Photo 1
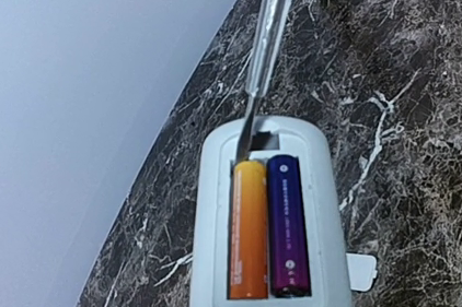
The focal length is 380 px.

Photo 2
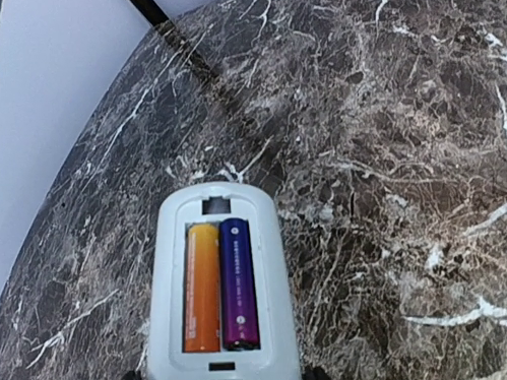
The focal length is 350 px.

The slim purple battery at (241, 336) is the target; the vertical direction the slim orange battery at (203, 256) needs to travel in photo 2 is down.
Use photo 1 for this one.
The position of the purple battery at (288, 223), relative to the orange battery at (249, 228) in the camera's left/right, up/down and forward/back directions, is 11 millimeters right, 2 millimeters up and 0 millimeters back.
